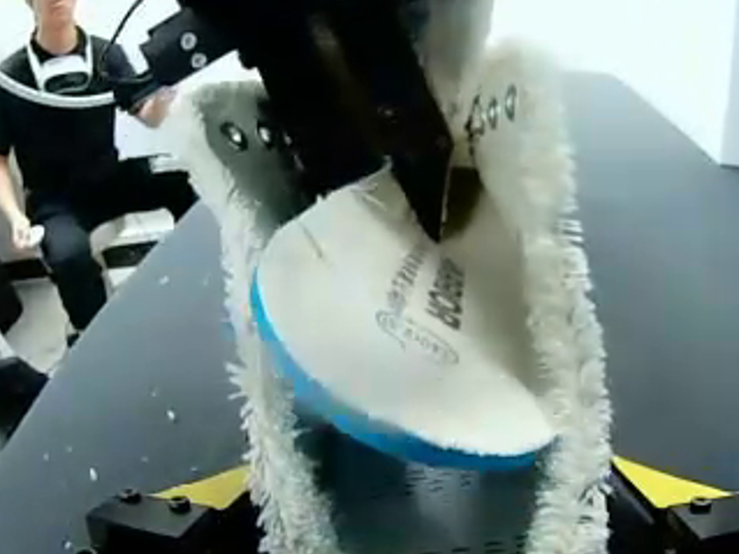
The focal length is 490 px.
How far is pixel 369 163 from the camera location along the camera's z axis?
16.3cm

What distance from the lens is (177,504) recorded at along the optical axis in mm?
81

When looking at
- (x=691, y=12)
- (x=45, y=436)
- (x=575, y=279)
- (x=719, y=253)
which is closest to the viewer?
(x=575, y=279)

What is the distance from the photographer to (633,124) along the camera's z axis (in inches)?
14.61

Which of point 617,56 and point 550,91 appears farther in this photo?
point 617,56

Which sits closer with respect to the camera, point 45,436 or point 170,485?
point 170,485

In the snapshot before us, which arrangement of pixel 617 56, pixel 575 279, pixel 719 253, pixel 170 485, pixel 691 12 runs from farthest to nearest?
pixel 617 56 > pixel 691 12 > pixel 719 253 > pixel 170 485 > pixel 575 279

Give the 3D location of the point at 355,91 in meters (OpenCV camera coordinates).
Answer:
(-0.006, -0.059, 0.150)

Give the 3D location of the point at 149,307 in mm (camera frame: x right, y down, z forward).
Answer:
(-111, 14, 229)

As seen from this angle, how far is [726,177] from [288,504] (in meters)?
0.34

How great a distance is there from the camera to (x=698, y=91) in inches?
12.02

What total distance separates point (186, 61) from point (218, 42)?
12 millimetres

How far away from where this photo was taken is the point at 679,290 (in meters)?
0.18

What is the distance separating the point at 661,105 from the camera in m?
0.39

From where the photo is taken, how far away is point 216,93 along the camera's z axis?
0.13 meters

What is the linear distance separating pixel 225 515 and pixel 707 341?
170mm

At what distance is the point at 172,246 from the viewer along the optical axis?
11.20 inches

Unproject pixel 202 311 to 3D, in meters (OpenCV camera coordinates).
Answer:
(-0.077, 0.015, 0.217)

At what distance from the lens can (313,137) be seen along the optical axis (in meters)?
0.16

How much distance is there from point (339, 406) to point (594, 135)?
0.36m

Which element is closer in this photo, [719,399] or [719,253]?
[719,399]

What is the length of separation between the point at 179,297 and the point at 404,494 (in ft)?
0.52

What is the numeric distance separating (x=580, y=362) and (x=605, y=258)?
0.14 meters
